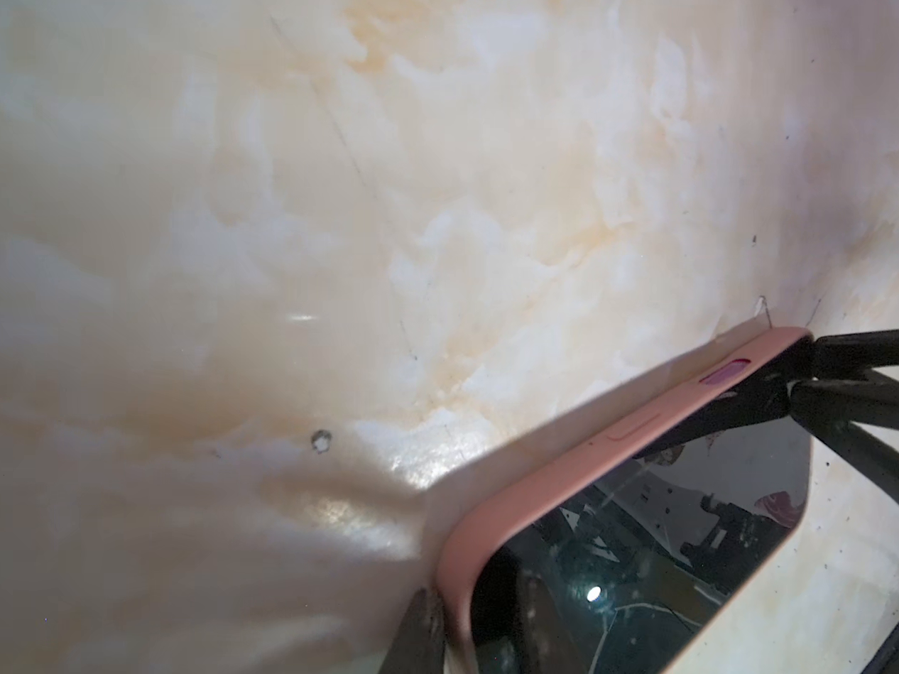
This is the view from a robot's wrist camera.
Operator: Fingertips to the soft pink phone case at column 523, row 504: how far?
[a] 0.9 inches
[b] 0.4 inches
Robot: a
